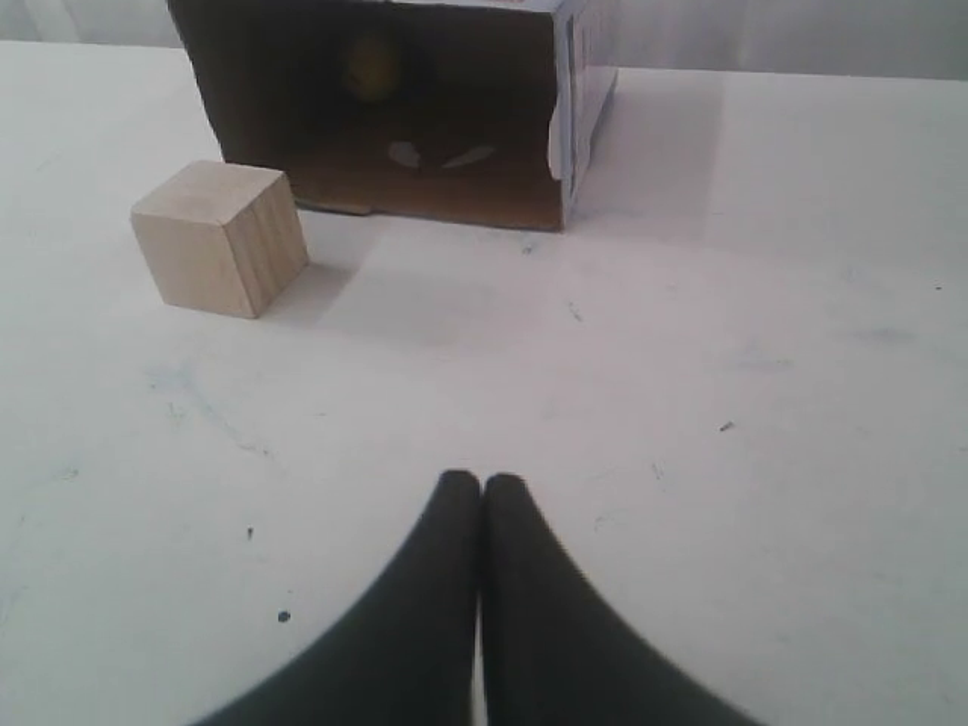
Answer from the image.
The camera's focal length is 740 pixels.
Prompt: How big is the gap between the gripper tips and the box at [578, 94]?
Response: The box is 38.4cm away.

Prompt: Distance of the cube from the gripper fingertips?
Response: 30.1cm in a straight line.

